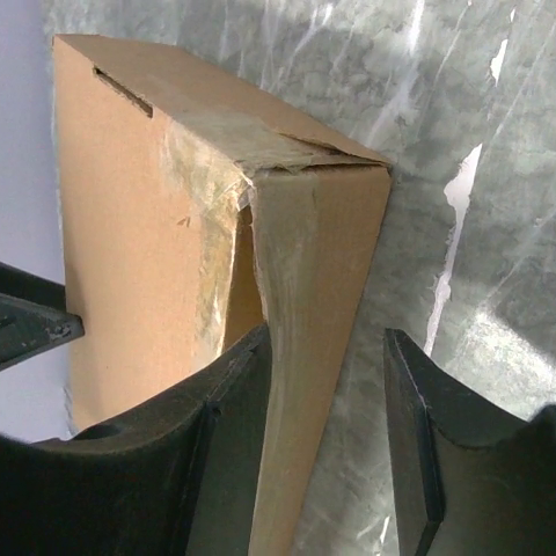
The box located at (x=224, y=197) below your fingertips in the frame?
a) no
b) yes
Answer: a) no
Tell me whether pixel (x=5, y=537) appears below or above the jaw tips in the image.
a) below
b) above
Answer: a) below
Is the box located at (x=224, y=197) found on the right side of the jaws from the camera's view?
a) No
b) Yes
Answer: a) No
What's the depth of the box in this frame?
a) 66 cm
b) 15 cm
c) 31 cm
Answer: b) 15 cm
